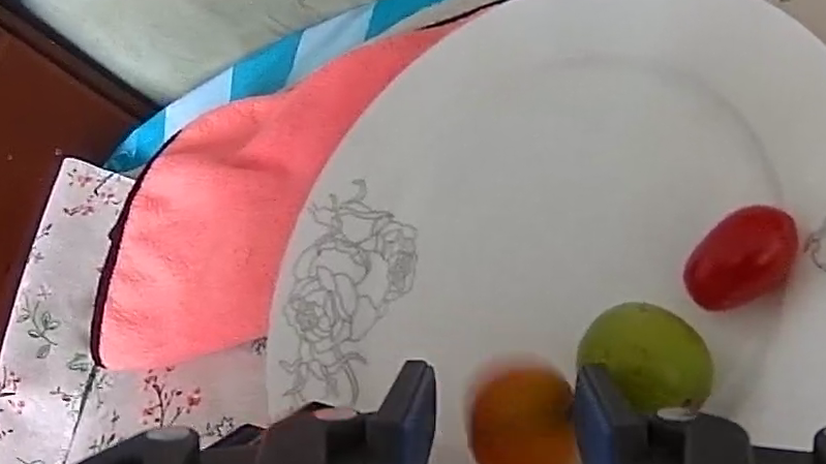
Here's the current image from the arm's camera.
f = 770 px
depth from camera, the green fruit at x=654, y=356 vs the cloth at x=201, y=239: closer
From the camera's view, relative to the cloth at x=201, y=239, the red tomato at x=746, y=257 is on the right.
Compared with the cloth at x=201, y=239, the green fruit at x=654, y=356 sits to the right in the photo.
